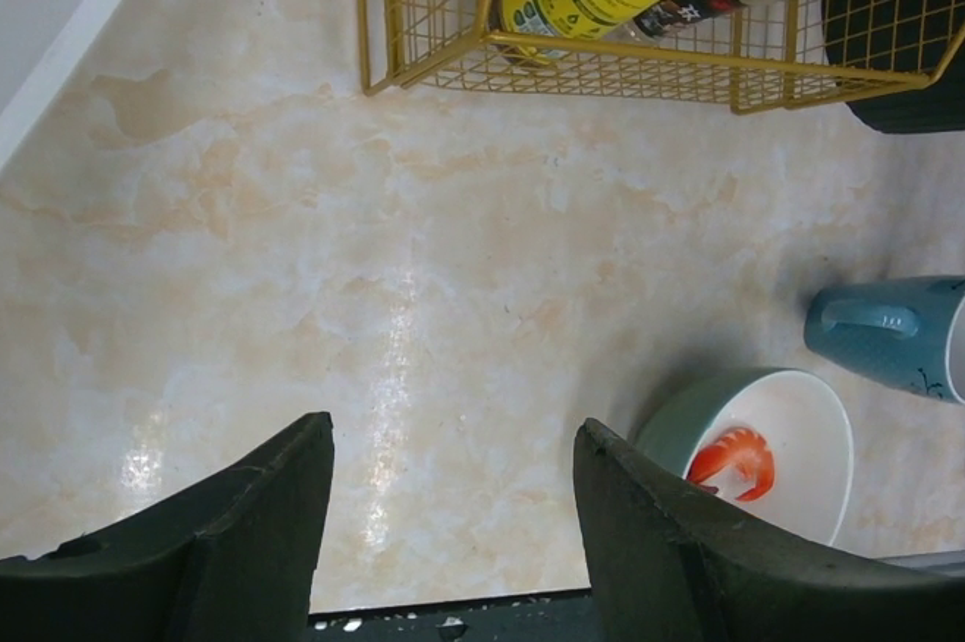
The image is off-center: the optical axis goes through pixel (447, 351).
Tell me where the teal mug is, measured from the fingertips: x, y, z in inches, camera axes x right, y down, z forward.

(11.6, -1.2, 9.3)

